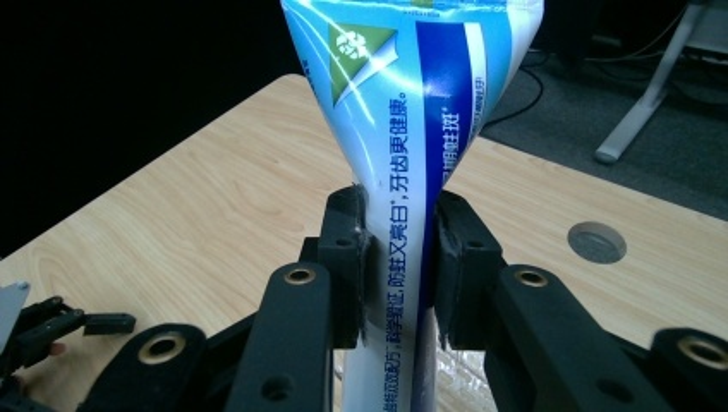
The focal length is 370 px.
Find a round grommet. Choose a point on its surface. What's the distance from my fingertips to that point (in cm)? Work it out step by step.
Where the fingertips would meet: at (392, 227), depth ~ 11.2 cm
Round grommet: at (598, 241), depth ~ 35.6 cm
Forward = object depth - fingertip depth = 35.6 - 11.2 = 24.4 cm
Right of the fingertips ~ 21.7 cm
Down from the fingertips ~ 2.8 cm
Distance = sqrt(forward**2 + right**2 + down**2) = sqrt(24.4**2 + 21.7**2 + 2.8**2) = 32.8 cm
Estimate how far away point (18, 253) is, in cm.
47.3
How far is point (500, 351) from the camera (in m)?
0.070
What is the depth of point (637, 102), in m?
1.432
